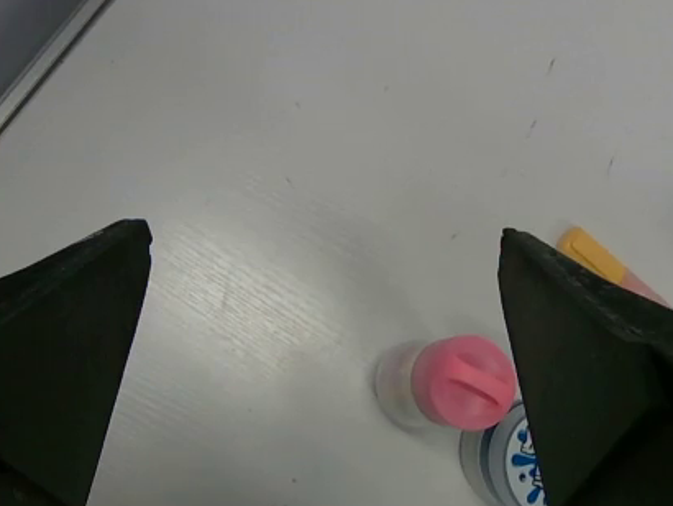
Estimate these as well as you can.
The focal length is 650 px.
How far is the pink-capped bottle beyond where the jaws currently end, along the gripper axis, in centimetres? Still 2.5 centimeters.
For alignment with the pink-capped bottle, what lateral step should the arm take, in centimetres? 5.4 centimeters to the right to line up with the pink-capped bottle.
